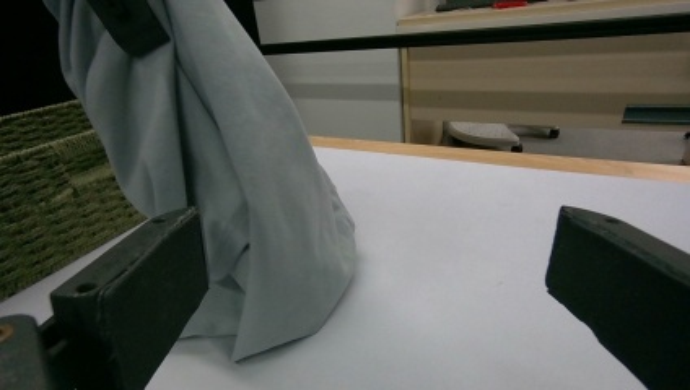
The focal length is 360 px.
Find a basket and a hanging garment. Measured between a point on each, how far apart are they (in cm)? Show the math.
Basket: pixel (51, 186), depth ≈ 34.4 cm
Hanging garment: pixel (246, 181), depth ≈ 20.8 cm
Offset in the image plane ≈ 23.0 cm
Depth offset = 34.4 - 20.8 = 13.6 cm
Total distance = √(offset in the image plane² + depth offset²) = √(23.0² + 13.6²) = 26.7 cm
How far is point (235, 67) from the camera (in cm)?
20.2
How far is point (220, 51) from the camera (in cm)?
19.8
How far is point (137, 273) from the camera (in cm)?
6.6
